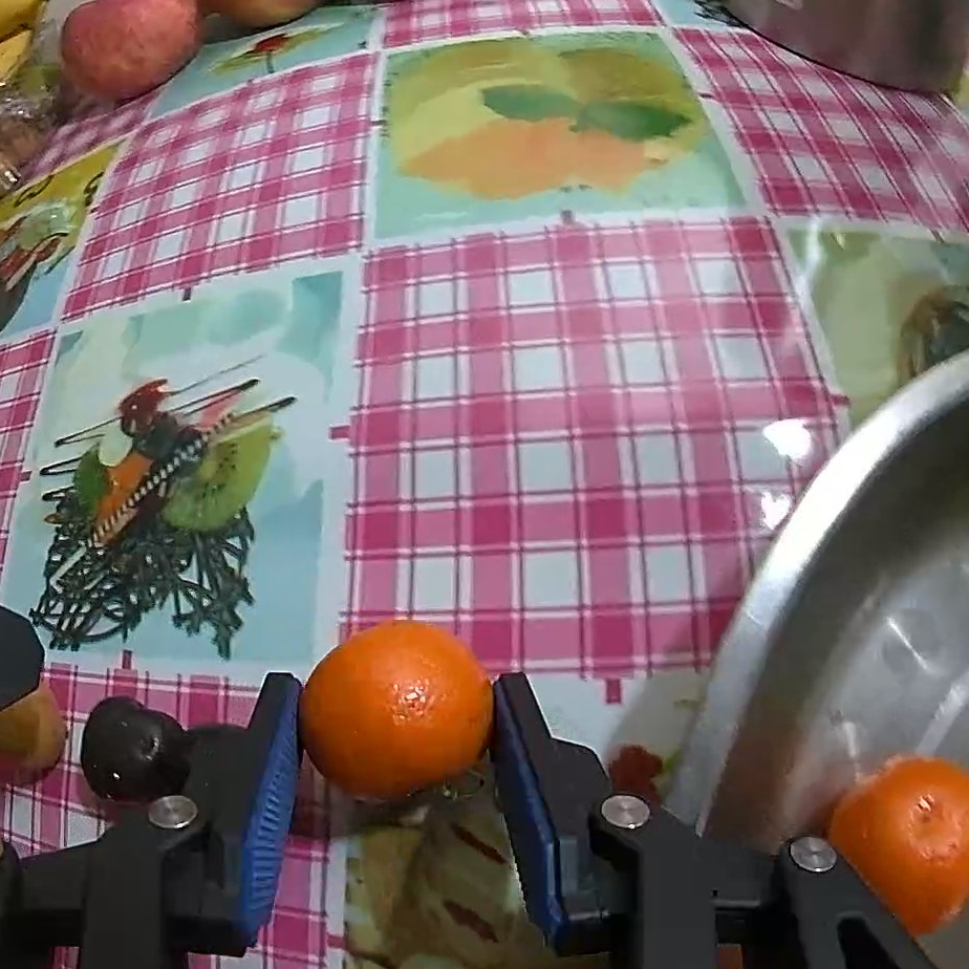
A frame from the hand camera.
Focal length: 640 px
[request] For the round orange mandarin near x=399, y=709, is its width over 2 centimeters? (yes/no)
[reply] yes
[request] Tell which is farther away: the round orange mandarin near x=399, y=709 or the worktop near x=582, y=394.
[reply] The worktop lies farther out.
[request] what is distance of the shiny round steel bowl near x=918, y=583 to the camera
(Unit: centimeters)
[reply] It's about 11.0 centimeters away.
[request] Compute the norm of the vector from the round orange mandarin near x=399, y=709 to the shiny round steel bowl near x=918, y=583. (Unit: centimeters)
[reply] Estimated: 12.0 centimeters.
